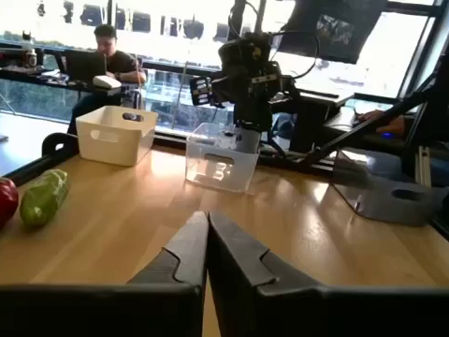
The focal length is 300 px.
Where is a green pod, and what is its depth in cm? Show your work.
Location: (45, 195)
Edge pixels: (28, 189), (58, 207)
Span in pixels = sqrt((58 - 28)^2 + (207 - 189)^2) = 35 px
Real span ≈ 4.4 cm
Distance = focal length * real span / span in pixels = 300 * 4.4 / 35 = 37.7 cm
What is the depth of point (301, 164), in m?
0.726
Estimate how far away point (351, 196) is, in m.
0.573
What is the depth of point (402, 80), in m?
2.939
